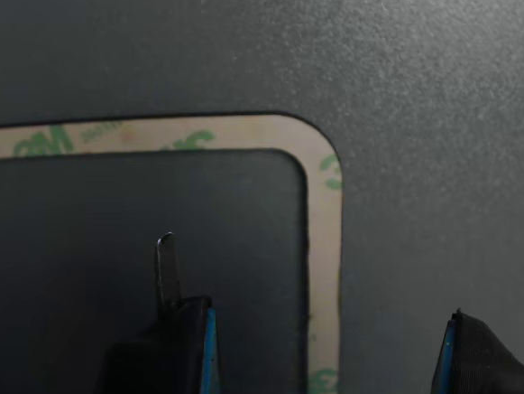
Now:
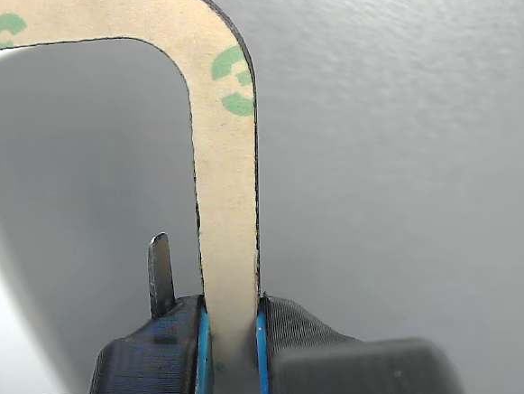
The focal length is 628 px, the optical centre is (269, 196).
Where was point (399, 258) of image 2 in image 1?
[377, 267]
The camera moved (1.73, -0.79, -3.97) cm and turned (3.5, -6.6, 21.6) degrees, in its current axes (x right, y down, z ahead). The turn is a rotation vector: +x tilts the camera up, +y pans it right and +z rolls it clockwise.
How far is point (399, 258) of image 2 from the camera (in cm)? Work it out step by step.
In image 1: (377, 267)
Lens distortion: small
Corrected for the turn = (377, 267) rotated by (-3.5, 6.6, -21.6) degrees = (479, 248)
Disparity in x = 479 − 399 = 80 px
Pixels from centre = 479 − 269 = 210 px
Depth = (focal length × move right − pixels from centre × move ahead) ÷ disparity = (628 × 1.73 − 210 × (-3.97)) ÷ 80 = (1086.44 − (-833.7)) ÷ 80 = 1920.14 ÷ 80 = 24.0 cm
